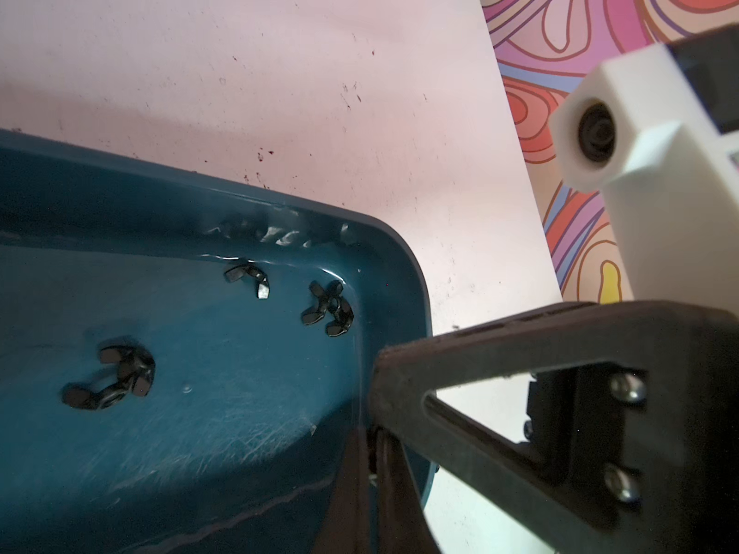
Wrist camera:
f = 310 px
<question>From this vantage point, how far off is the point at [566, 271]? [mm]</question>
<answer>539</answer>
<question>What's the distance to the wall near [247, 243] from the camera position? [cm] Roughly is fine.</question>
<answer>18</answer>
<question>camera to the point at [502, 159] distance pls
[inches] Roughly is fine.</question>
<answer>17</answer>
